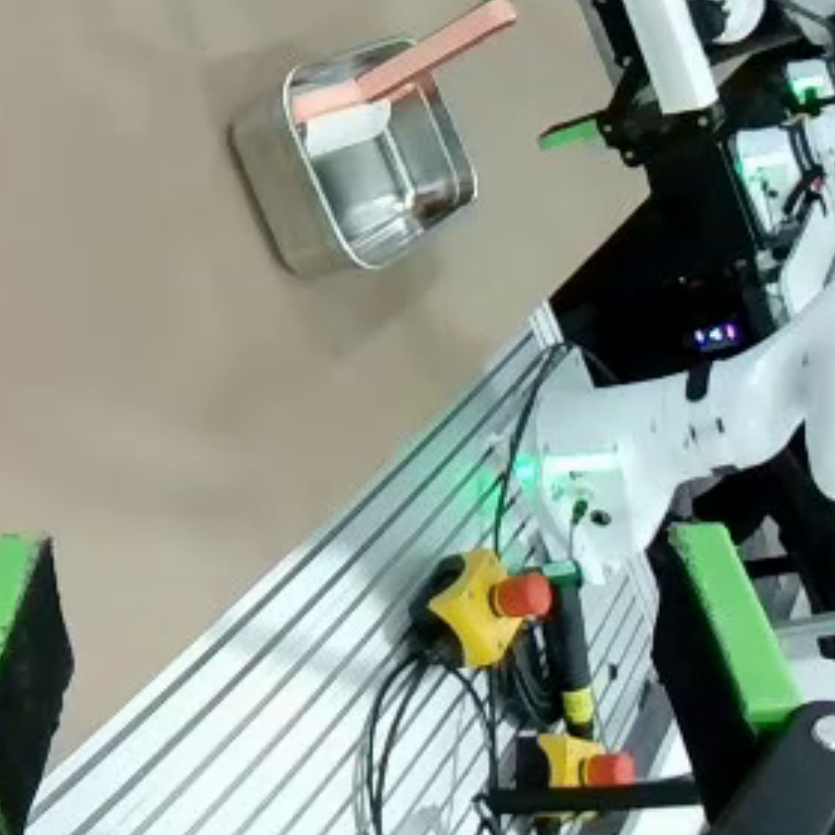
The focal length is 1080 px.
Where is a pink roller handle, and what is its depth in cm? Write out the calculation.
Location: (478, 25)
Edges: (293, 120), (513, 13)
Apparent span = √((513 - 293)² + (120 - 13)²) = 245 px
Actual span ≈ 14.1 cm
Depth = focal length × actual span / apparent span = 1080 × 14.1 / 245 = 62.2 cm
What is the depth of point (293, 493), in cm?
60.5
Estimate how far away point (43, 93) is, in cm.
53.4
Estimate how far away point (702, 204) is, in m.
2.13
